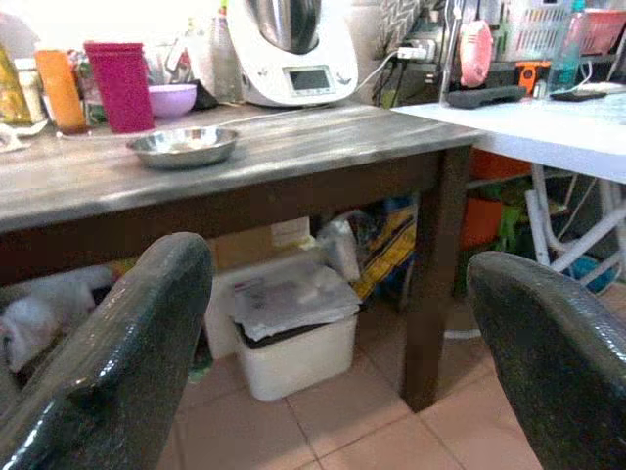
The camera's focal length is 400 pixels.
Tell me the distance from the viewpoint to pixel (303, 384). 106.5 centimetres
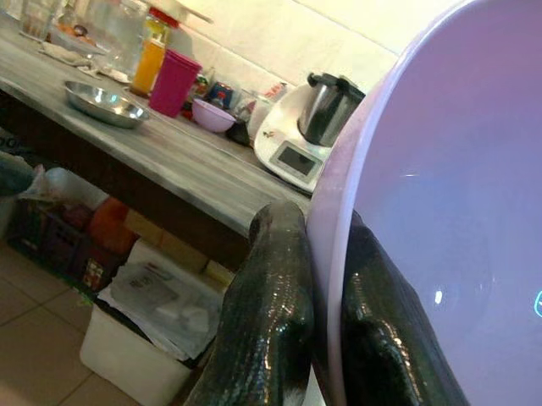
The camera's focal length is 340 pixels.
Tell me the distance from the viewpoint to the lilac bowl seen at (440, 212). 13.0 centimetres
